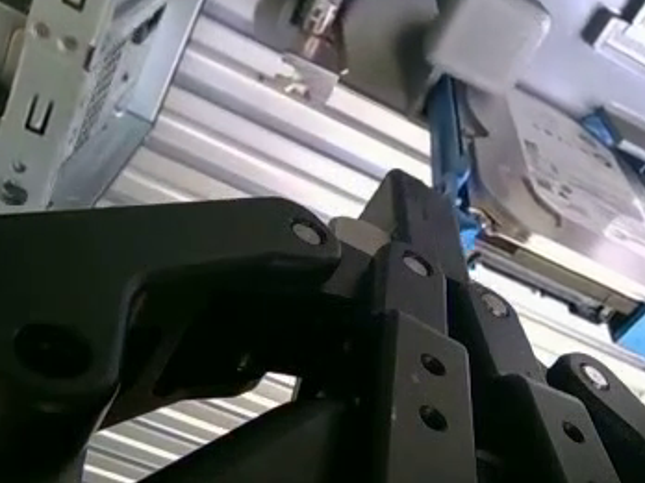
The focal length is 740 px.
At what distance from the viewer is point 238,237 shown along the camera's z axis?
100mm

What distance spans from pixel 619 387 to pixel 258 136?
0.29 meters

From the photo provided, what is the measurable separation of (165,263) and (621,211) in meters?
0.24

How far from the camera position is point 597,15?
0.33 meters

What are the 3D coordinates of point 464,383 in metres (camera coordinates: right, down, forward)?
(0.018, 0.018, 0.090)

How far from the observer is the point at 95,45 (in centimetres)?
18.8

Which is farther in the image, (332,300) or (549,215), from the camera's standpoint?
(549,215)

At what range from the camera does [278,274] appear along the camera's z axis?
0.330 feet

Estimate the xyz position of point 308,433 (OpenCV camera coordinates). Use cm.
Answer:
(-0.1, 2.1, 8.2)

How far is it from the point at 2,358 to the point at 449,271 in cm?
7.3

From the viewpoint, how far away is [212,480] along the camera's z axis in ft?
0.23

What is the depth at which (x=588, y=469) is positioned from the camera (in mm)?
83

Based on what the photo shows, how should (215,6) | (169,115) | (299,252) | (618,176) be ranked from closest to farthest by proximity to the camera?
1. (299,252)
2. (618,176)
3. (215,6)
4. (169,115)

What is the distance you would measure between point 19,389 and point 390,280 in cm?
5.4

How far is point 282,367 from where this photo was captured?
0.11 meters

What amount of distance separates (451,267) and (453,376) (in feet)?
0.12

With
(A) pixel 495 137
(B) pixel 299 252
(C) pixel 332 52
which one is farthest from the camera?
(A) pixel 495 137

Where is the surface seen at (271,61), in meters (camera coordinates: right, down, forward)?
(-0.025, -0.088, 0.363)

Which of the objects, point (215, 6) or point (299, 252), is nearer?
point (299, 252)

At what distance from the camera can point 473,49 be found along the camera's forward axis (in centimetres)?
20.7

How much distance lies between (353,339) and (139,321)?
30 millimetres

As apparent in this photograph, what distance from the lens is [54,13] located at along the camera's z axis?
7.27 inches

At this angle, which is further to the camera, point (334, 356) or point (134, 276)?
point (334, 356)
